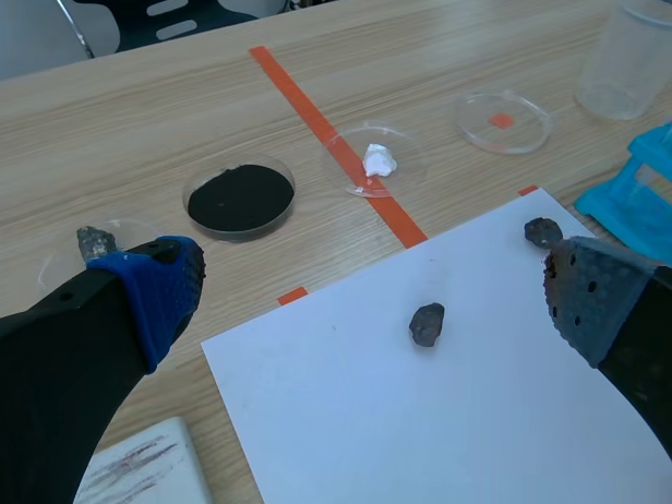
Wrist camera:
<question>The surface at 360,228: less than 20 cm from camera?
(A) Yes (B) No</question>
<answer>(B)</answer>
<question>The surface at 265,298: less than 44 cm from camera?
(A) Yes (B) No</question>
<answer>(A)</answer>
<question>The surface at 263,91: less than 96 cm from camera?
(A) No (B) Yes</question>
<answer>(B)</answer>
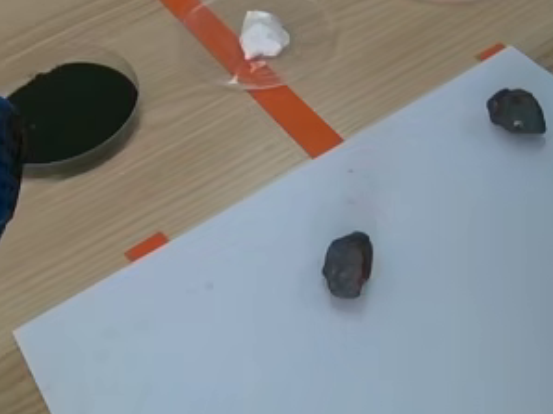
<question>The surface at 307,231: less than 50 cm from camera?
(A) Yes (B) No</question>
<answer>(A)</answer>
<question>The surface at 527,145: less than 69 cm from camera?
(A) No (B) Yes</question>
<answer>(B)</answer>
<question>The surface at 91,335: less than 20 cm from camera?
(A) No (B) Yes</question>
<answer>(A)</answer>
